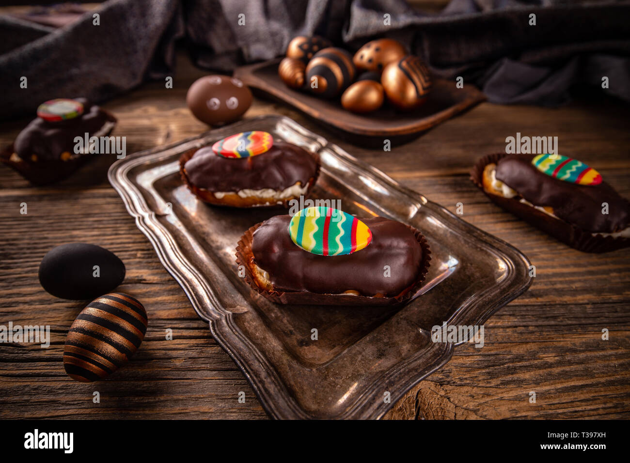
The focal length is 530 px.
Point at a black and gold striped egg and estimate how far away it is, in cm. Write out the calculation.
Pixel: (104, 336)
Edges: (70, 377), (136, 299)
Apparent size = sqrt((136 - 70)^2 + (377 - 299)^2) = 102 px
Actual size: about 5.5 cm
Depth = focal length * actual size / apparent size = 530 * 5.5 / 102 = 28.6 cm
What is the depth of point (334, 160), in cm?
44.6
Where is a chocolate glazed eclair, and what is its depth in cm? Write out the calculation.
Pixel: (331, 270)
Edges: (236, 261), (427, 266)
Apparent size = sqrt((427 - 236)^2 + (266 - 261)^2) = 191 px
Actual size: about 11.5 cm
Depth = focal length * actual size / apparent size = 530 * 11.5 / 191 = 31.9 cm
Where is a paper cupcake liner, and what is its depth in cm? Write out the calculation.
Pixel: (328, 298)
Edges: (245, 275), (421, 285)
Apparent size = sqrt((421 - 245)^2 + (285 - 275)^2) = 176 px
Actual size: about 10.8 cm
Depth = focal length * actual size / apparent size = 530 * 10.8 / 176 = 32.5 cm
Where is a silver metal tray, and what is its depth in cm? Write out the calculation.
Pixel: (342, 332)
Edges: (109, 178), (480, 323)
Apparent size = sqrt((480 - 109)^2 + (323 - 178)^2) = 398 px
Actual size: about 24.8 cm
Depth = focal length * actual size / apparent size = 530 * 24.8 / 398 = 33.0 cm
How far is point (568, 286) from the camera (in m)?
0.361
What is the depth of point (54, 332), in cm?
32.6
